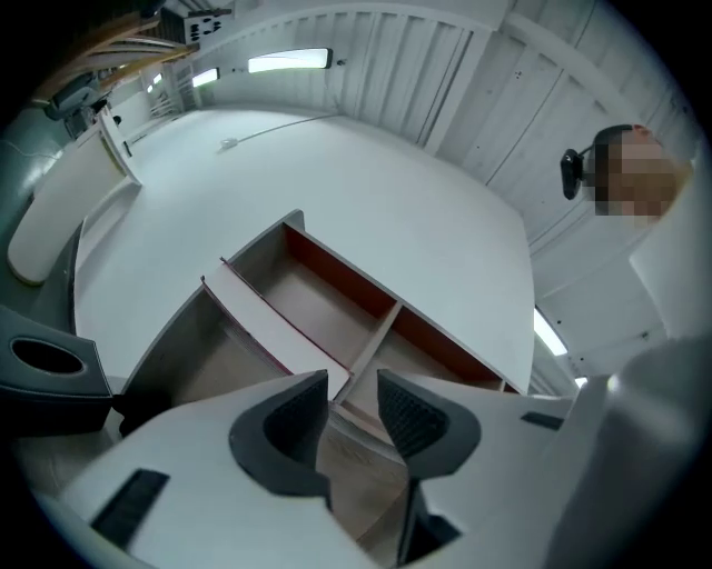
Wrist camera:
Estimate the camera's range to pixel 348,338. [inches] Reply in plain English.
Pixel 348,338 appears at a camera distance of 15.8 in.
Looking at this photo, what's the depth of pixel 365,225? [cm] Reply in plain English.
The depth of pixel 365,225 is 61.3 cm.
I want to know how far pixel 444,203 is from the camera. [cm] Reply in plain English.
The estimated depth of pixel 444,203 from the camera is 79.5 cm.
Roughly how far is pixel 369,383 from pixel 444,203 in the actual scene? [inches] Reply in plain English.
Between pixel 369,383 and pixel 444,203, the distance is 36.2 in.
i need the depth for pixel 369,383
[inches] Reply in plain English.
Looking through the camera, pixel 369,383 is about 14.1 in away.
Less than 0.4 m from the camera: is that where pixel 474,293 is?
No.
